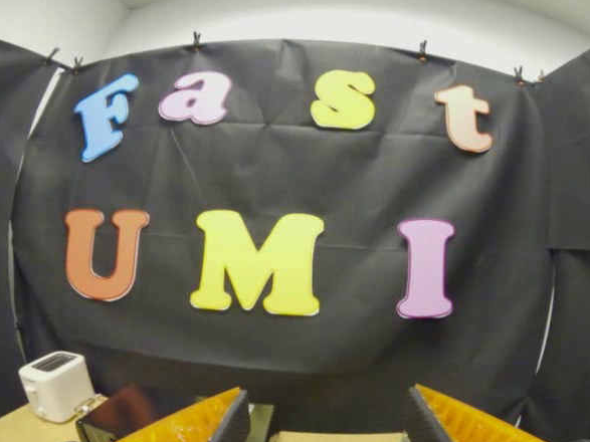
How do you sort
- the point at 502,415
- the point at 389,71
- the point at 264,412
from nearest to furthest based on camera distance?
the point at 264,412 → the point at 502,415 → the point at 389,71

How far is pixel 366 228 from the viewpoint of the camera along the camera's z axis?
0.83m

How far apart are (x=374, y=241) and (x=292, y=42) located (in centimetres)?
80.2

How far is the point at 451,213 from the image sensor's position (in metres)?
0.81

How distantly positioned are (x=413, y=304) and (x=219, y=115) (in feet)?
2.67

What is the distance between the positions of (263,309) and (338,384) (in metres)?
0.30

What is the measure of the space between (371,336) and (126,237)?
0.73 meters

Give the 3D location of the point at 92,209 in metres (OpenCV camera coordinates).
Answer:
(-0.600, -0.062, 0.822)

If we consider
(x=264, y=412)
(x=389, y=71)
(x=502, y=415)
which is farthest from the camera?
(x=389, y=71)

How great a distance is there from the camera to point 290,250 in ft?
2.71

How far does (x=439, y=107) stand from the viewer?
2.958ft

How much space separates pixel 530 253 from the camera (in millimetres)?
758

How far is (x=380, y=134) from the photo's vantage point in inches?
35.20

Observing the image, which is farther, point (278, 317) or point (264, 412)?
point (278, 317)

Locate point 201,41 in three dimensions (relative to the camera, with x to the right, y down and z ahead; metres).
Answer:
(-0.351, -0.757, 0.965)

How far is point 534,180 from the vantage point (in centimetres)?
80.2

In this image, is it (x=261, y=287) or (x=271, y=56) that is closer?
(x=261, y=287)

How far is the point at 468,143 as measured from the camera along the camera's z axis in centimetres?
86.1

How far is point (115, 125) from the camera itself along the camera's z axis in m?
0.88

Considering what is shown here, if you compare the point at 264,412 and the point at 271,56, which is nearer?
the point at 264,412

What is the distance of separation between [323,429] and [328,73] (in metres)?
1.20

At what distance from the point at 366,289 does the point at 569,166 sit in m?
0.77

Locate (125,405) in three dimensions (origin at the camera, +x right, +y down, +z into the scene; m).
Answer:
(-0.338, 0.376, 0.452)
